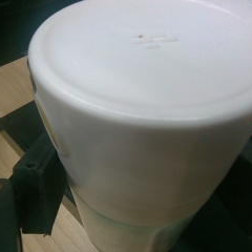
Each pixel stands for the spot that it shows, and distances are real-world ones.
Prompt: Can you measure the spot at (3,126) to the spot at (69,227)?
Response: 14.7 cm

Prompt: How far apart, point to point, are the spot at (30,105) and the spot at (23,118)?
Response: 2.4 cm

Prompt: does the spot at (69,227) sit closer to the lens than the spot at (23,118) does
Return a boolean.
Response: true

Prompt: Is the spot at (194,231) nearer than 7.6 cm to the camera or not? Return a boolean.
Response: false

Prompt: Estimate depth: the spot at (36,197).
Response: 6.8 cm

Prompt: What's the z-distance of the spot at (3,126) from the camera?
Response: 26.2 cm

